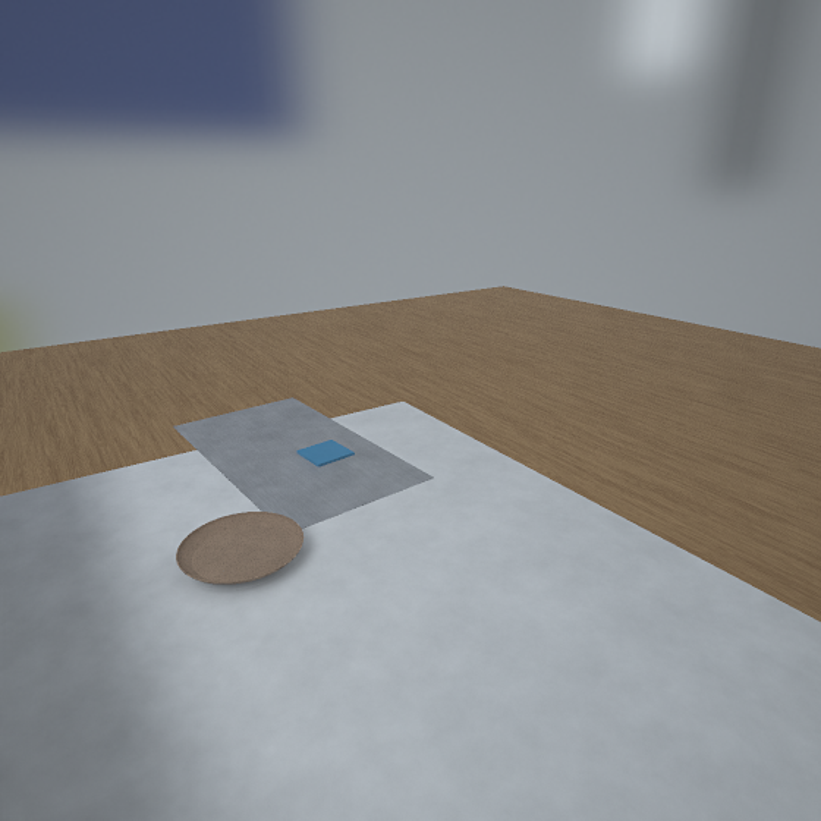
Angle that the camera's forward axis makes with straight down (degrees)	69 degrees
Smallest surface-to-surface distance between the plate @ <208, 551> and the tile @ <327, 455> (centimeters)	18.7 centimetres
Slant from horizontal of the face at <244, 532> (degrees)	1 degree
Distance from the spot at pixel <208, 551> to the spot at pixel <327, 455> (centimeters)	32.6 centimetres
